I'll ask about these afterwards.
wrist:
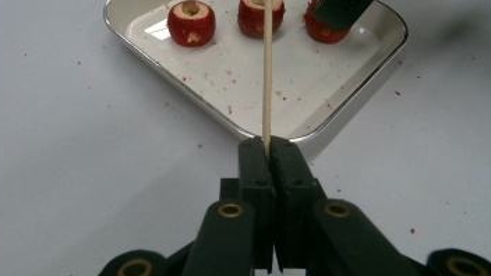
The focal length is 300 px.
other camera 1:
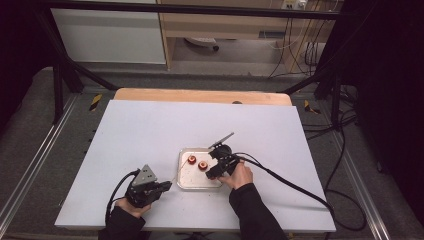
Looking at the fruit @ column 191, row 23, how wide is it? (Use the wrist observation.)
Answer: Best guess: 2.8 centimeters.
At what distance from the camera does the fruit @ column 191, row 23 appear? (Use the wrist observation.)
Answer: About 17.5 centimeters.
